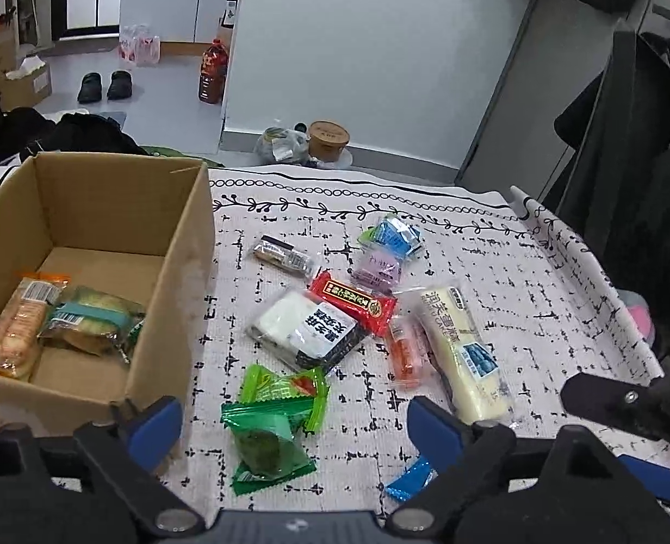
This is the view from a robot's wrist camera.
The distance between the lens and the spot at pixel (415, 355) is 0.283 m.
From the spot at pixel (164, 387) to the spot at pixel (630, 350) it is 0.407 m.
The distance from the camera to the spot at pixel (439, 51) comes out to 1.195 m.
